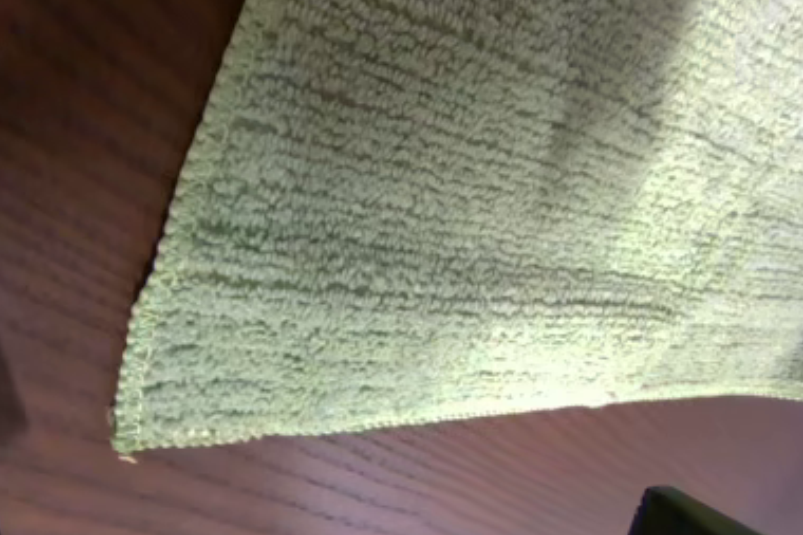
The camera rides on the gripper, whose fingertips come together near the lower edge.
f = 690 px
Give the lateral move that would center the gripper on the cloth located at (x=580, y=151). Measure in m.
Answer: I'd say 0.06m to the right.
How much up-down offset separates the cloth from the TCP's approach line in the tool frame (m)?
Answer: 0.03m up in the tool frame.
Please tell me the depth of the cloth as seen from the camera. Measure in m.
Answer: Looks like 0.14m.
